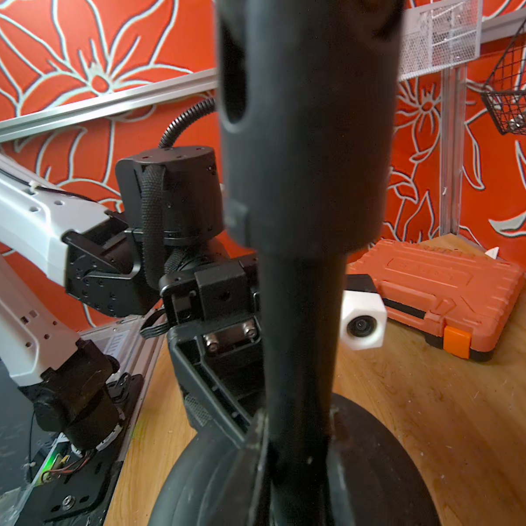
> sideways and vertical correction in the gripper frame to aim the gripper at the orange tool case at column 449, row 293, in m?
right by 0.238 m, down by 0.171 m
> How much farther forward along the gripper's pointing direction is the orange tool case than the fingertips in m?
0.337 m
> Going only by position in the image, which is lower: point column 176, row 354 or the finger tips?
the finger tips
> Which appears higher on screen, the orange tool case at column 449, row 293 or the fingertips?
the orange tool case at column 449, row 293
